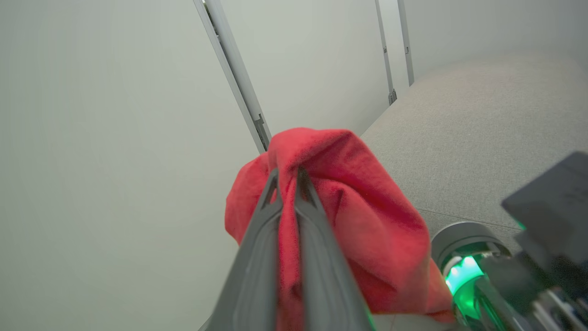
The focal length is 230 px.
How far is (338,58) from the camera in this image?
40.80 inches

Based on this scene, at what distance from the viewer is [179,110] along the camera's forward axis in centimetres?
55.3

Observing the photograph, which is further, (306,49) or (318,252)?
(306,49)

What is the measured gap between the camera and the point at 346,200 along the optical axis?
0.299 feet

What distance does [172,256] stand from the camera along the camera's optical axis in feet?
1.820

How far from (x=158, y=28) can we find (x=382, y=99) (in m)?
1.275

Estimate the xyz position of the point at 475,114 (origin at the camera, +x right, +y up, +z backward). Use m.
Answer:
(0.426, 0.103, -0.518)

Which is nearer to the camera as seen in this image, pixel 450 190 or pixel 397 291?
pixel 397 291

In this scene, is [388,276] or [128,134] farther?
[128,134]

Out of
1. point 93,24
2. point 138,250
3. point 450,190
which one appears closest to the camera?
point 450,190

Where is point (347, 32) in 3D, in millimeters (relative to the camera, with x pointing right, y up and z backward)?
(254, 608, -1078)

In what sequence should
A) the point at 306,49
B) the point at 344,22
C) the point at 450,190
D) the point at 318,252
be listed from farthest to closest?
the point at 344,22, the point at 306,49, the point at 450,190, the point at 318,252

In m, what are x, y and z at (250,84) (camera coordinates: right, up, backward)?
(-0.137, 0.232, -0.701)

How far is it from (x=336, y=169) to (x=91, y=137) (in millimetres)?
540

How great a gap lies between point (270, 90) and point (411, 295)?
2.431 feet

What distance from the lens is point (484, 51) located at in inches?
42.04

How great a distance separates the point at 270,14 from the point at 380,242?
2.725ft

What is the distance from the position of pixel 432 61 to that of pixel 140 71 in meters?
1.406

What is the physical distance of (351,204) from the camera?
0.091m

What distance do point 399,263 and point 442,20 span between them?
146.4cm

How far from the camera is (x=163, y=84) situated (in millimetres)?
523

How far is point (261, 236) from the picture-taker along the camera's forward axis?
0.070 m

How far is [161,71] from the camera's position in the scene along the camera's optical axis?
20.40 inches
